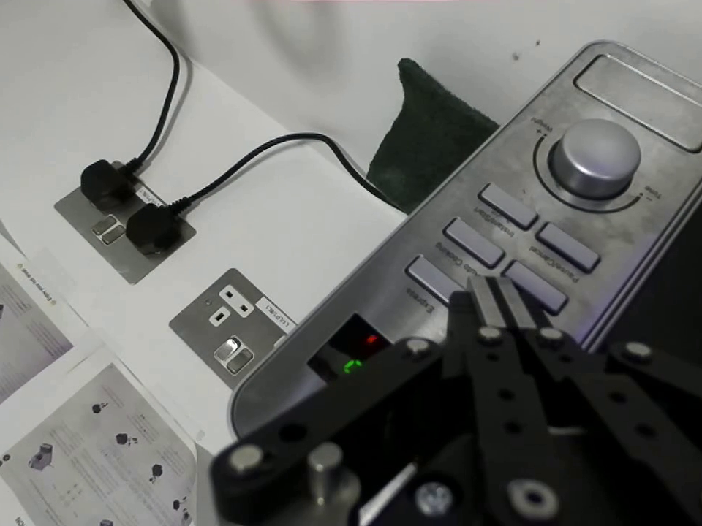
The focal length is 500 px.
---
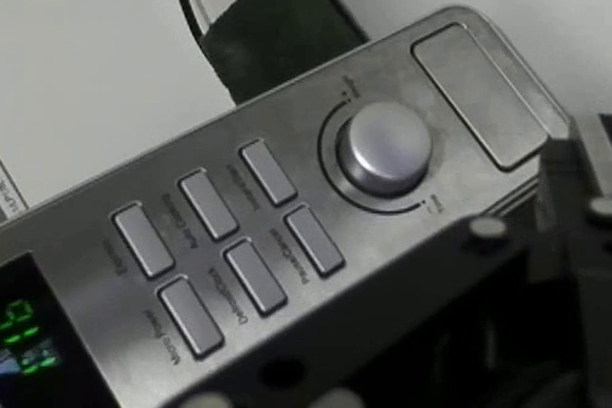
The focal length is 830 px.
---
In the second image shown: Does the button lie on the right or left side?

left

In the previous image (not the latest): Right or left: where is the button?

right

